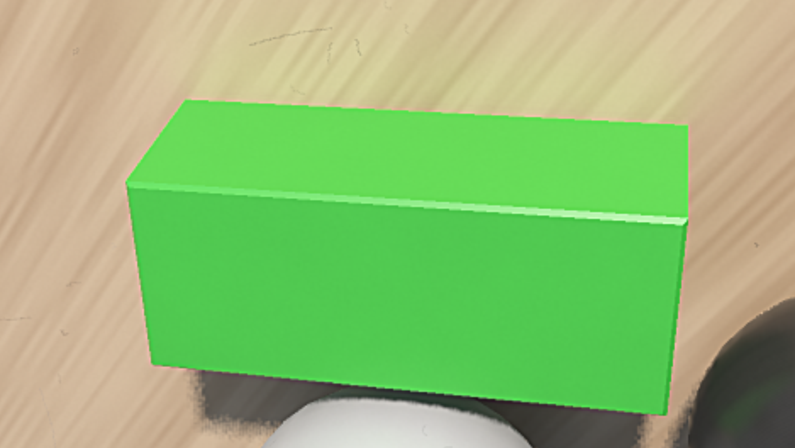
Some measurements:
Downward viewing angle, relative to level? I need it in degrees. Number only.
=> 58
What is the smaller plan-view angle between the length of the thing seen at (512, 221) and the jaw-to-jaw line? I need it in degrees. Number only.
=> 1
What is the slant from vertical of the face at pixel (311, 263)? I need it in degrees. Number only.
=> 90
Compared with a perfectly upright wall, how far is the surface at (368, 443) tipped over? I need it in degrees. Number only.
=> 13
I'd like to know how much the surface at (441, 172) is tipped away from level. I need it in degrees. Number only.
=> 90
